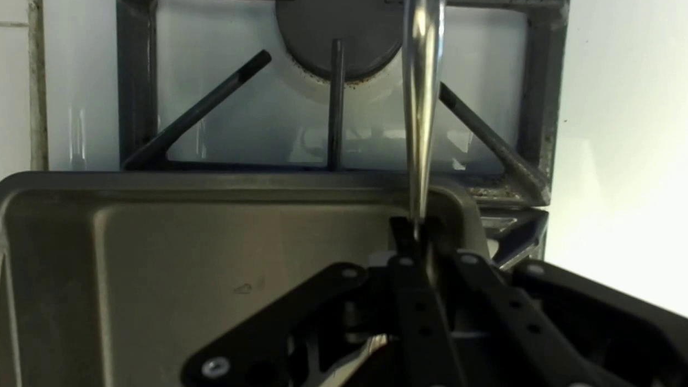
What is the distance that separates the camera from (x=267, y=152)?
0.277m

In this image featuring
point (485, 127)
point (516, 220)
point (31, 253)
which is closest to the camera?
point (31, 253)

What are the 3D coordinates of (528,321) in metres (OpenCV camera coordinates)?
(0.042, 0.029, 0.092)

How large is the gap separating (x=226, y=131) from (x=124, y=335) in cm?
13.9

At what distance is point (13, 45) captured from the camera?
0.239m

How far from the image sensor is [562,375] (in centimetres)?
7.3

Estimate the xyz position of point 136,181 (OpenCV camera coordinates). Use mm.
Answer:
(-90, -5, 176)

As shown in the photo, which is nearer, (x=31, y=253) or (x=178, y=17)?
(x=31, y=253)

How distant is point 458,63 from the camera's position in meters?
0.269

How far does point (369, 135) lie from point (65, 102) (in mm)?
188

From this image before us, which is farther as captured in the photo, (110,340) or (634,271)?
(634,271)

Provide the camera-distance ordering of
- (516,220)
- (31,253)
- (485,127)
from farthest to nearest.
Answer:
(516,220) → (485,127) → (31,253)

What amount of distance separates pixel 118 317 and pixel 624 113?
0.323m

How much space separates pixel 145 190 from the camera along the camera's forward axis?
6.99 inches

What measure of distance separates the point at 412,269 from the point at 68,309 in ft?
0.613

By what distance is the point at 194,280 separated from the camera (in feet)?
0.744

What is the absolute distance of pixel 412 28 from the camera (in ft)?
0.477

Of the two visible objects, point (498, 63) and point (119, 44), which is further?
point (498, 63)

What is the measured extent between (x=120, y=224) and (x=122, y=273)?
0.028m

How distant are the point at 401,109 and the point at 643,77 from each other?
0.146 metres

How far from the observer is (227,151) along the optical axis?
0.276 meters

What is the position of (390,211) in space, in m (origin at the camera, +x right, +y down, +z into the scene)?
(0.025, 0.010, 0.216)

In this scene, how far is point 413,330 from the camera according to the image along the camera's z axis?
0.089 m
